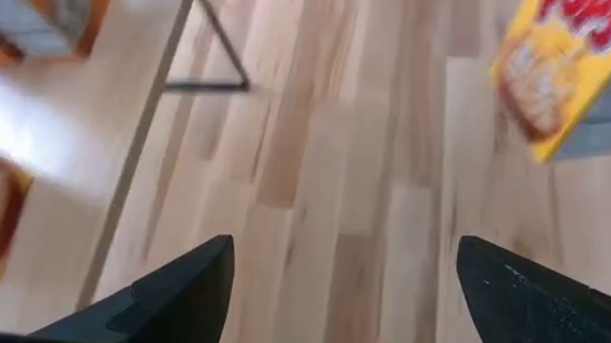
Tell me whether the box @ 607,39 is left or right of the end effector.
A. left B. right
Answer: B
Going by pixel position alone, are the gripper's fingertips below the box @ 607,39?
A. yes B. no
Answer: A
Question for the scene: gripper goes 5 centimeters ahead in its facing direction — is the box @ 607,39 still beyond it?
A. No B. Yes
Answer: B
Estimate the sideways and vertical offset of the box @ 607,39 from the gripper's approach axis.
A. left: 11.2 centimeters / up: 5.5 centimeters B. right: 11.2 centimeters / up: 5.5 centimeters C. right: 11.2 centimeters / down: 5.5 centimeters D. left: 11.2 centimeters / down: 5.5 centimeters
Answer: B
